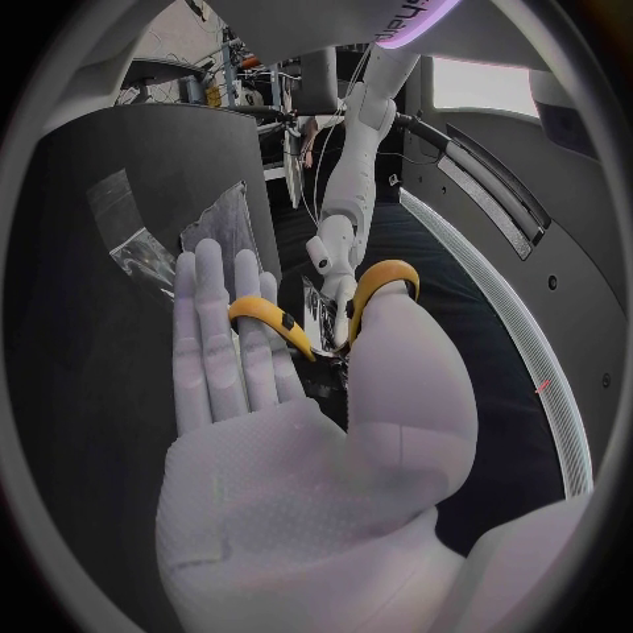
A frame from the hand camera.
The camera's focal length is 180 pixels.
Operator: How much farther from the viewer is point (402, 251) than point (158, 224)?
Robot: roughly 4.7 feet
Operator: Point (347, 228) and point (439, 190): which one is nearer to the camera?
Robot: point (347, 228)
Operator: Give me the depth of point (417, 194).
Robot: roughly 6.4 feet
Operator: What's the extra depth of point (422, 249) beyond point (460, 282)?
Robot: roughly 1.1 feet
